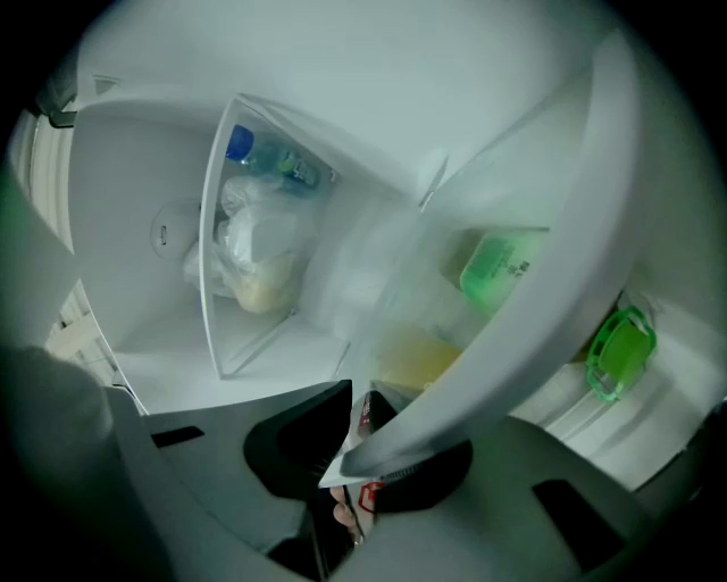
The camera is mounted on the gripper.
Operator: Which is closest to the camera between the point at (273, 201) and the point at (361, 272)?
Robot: point at (273, 201)
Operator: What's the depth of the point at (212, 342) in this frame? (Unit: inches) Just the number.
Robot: 8.1
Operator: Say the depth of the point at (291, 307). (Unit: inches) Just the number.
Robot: 18.6
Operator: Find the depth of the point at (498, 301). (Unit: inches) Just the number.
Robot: 4.6
